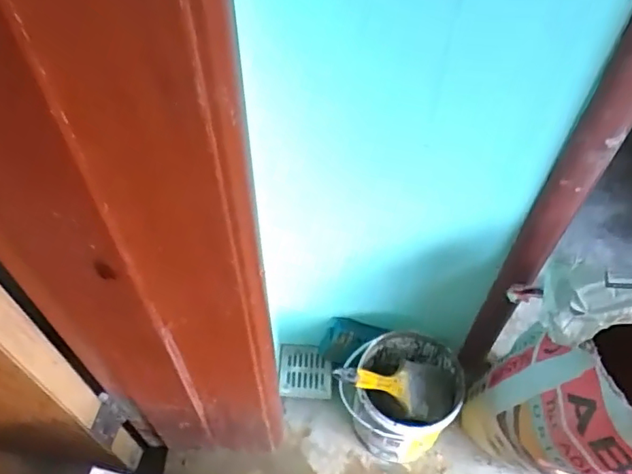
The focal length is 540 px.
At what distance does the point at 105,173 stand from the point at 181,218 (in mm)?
68

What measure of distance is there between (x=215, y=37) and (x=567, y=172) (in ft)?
1.525

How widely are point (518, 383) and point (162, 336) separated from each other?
52.3 centimetres

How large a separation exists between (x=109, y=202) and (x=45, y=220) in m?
0.071

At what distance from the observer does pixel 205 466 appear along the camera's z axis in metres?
0.977

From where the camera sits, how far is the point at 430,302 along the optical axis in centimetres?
93.3

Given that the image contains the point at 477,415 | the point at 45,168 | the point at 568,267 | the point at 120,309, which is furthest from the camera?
the point at 477,415

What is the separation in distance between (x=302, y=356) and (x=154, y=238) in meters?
0.659

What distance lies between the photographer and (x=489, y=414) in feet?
2.953

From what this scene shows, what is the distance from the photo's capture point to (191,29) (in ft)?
1.078

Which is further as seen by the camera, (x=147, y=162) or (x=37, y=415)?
(x=37, y=415)

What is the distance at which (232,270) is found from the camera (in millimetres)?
516

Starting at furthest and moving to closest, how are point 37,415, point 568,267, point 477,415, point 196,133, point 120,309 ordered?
point 477,415 → point 37,415 → point 568,267 → point 120,309 → point 196,133

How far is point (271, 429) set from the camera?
0.929 metres

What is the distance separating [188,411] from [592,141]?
2.181 ft

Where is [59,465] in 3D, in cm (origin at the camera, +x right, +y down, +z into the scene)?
(-51.7, 46.1, 107.5)

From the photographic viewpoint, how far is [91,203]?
0.446 metres

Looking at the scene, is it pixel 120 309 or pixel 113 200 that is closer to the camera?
pixel 113 200

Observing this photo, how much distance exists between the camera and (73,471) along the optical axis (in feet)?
3.544

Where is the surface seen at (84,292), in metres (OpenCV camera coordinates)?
(-0.242, 0.058, 0.566)

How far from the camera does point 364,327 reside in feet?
3.311

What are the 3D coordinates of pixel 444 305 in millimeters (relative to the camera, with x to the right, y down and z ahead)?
(221, 118, 926)

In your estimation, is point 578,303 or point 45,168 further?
point 578,303
